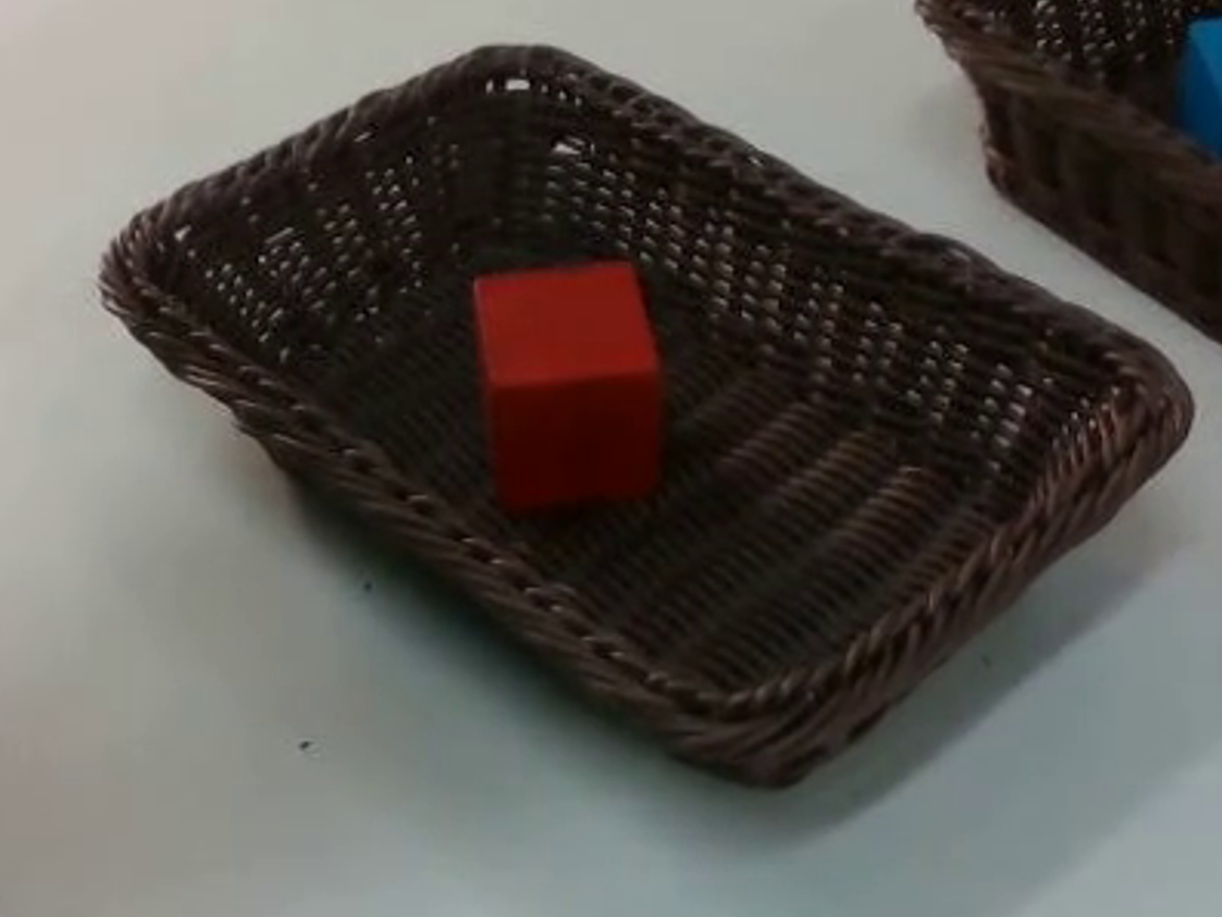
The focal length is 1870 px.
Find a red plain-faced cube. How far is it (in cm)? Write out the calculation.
Location: (570, 361)
Opposite edges: (561, 268), (584, 500)
Size in the image = √((584 - 561)² + (500 - 268)²) = 233 px
Physical size ≈ 6.9 cm
Depth = focal length · physical size / size in the image = 1870 · 6.9 / 233 = 55.4 cm
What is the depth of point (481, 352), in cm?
53.7
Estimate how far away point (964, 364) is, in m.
0.552
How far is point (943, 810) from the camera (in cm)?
49.0
